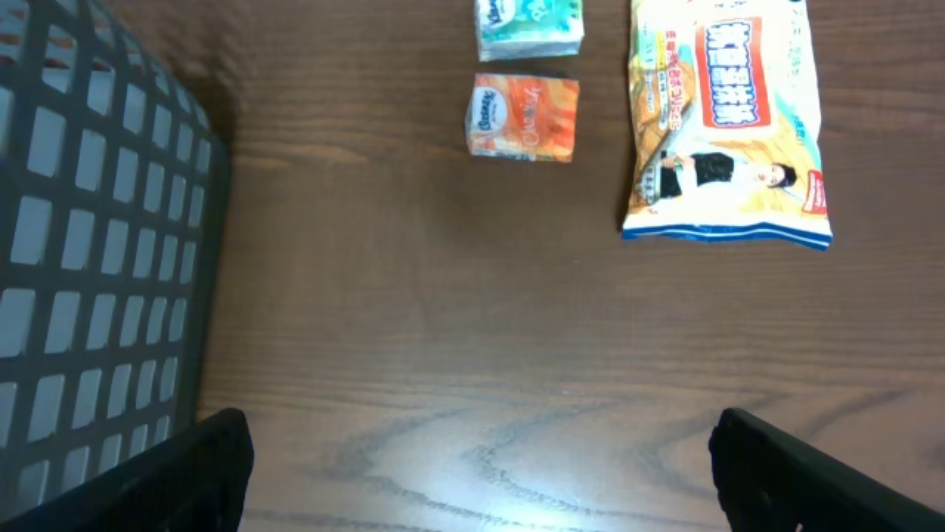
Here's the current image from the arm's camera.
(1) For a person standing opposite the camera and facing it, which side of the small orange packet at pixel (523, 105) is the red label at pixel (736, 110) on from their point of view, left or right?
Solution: left
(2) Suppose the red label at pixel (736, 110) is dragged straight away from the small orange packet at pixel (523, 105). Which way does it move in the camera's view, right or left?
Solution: right
